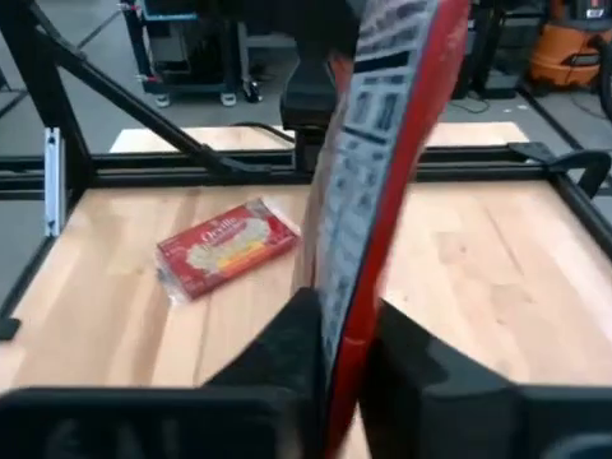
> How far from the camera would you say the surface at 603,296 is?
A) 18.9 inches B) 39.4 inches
A
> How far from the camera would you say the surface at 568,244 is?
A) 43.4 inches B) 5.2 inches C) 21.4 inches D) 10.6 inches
C
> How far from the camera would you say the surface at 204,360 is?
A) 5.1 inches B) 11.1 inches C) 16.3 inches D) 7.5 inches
C
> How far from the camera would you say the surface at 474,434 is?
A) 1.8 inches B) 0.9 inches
A
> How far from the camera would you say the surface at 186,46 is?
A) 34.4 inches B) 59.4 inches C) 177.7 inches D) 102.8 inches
D
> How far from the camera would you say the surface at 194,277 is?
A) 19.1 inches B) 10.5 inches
A
